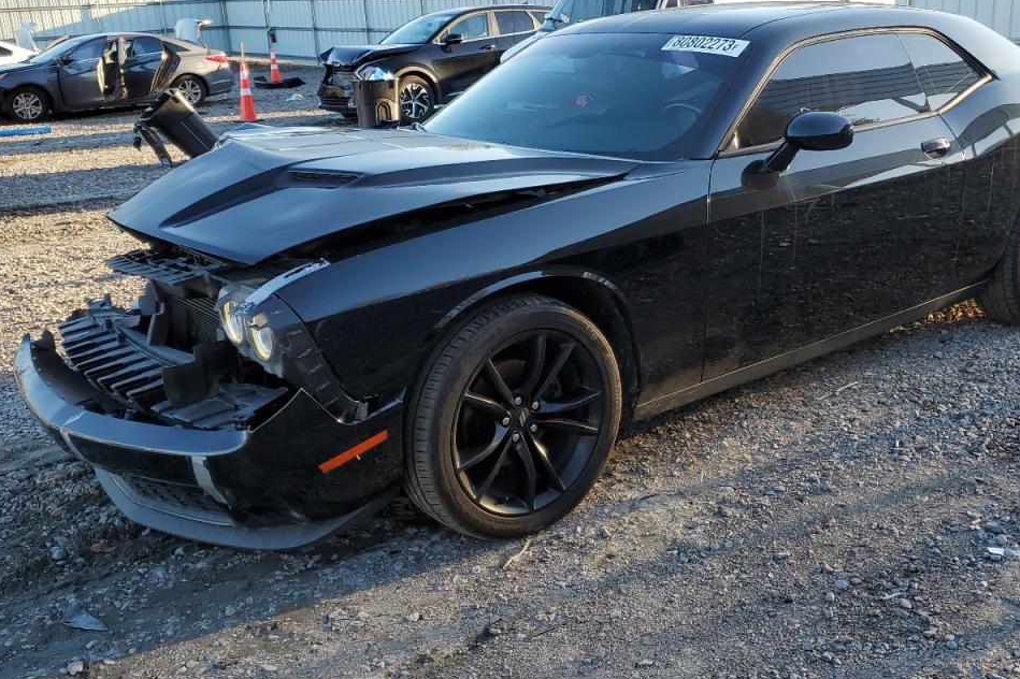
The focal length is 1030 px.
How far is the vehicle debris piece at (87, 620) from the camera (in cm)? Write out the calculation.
Endpoints: (64, 610), (107, 630)
Real size ≈ 14.1 cm
Apparent size = √((107 - 64)² + (630 - 610)²) = 47 px
Distance = focal length × real size / apparent size = 1030 × 14.1 / 47 = 309.0 cm
